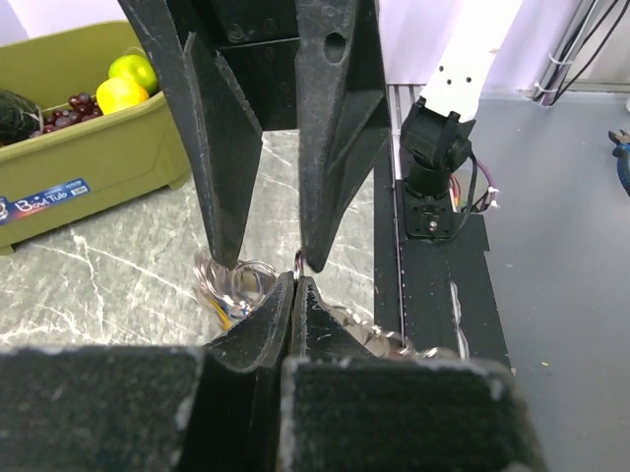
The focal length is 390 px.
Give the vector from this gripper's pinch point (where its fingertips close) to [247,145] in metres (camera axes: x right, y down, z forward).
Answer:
(-0.024, -0.060, 0.024)

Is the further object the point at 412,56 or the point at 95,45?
the point at 412,56

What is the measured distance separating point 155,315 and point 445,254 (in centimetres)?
39.1

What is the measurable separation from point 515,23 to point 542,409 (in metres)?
0.63

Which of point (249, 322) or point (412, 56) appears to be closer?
point (249, 322)

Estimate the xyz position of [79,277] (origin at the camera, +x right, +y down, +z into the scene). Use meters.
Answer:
(-0.321, 0.054, 0.523)

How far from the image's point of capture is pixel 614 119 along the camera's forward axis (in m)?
0.70

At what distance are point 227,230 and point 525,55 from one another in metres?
0.77

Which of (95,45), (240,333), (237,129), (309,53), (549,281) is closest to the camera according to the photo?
(240,333)

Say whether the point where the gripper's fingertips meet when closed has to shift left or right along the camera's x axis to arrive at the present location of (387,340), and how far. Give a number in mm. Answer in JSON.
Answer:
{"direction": "right", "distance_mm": 93}

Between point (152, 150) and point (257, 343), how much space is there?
20.34 inches

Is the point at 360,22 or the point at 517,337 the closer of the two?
the point at 360,22

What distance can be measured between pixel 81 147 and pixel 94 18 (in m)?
0.41

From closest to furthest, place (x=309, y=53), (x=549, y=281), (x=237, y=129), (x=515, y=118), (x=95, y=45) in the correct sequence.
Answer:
(x=309, y=53) → (x=237, y=129) → (x=549, y=281) → (x=95, y=45) → (x=515, y=118)

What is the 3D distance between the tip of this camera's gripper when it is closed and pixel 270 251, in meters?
0.40

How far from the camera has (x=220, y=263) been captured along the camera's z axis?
0.15 m

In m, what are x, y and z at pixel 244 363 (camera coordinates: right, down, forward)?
(-0.013, 0.023, 0.070)

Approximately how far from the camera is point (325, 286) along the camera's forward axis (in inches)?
19.88

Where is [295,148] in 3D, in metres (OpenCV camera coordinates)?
(-0.031, -0.156, 0.673)

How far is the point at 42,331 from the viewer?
47.6 cm

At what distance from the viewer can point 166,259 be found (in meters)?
0.54

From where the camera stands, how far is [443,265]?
517 millimetres

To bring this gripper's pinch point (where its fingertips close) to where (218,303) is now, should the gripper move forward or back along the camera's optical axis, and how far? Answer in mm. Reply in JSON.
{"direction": "forward", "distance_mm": 328}

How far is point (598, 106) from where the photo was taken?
721mm

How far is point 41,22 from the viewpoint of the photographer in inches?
28.71

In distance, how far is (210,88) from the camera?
14.4cm

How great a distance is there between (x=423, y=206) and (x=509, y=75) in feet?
1.28
